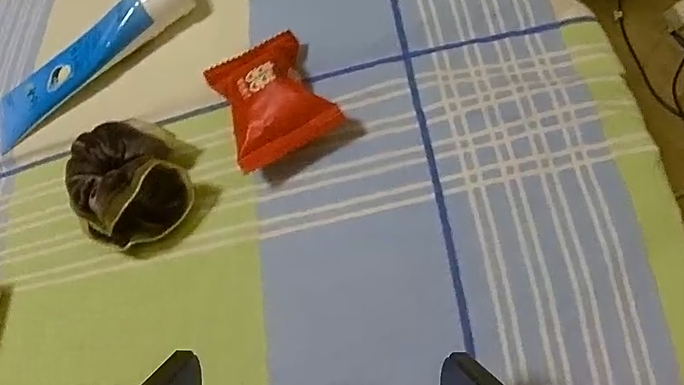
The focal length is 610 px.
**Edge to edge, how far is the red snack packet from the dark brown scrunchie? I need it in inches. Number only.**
0.9

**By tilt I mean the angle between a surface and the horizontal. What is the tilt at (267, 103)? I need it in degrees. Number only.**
14

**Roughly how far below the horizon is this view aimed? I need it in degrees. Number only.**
60

